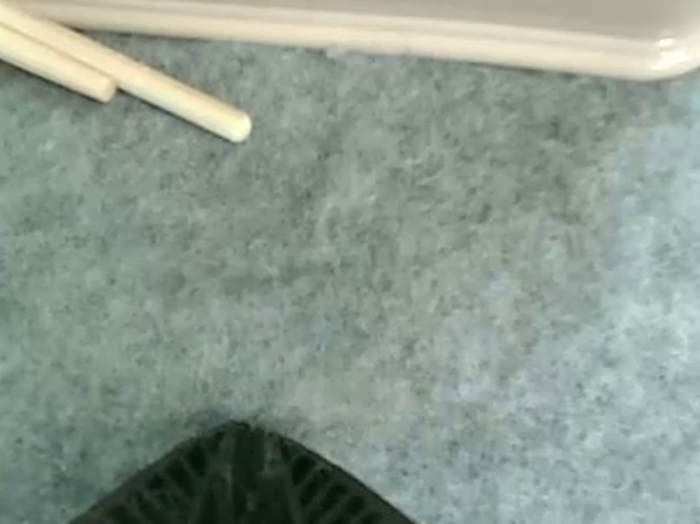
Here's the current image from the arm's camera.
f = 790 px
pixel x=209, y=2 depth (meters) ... 0.162
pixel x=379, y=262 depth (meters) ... 0.155
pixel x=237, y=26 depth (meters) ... 0.163
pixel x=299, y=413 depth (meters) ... 0.149
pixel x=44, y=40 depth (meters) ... 0.159
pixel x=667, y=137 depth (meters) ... 0.159
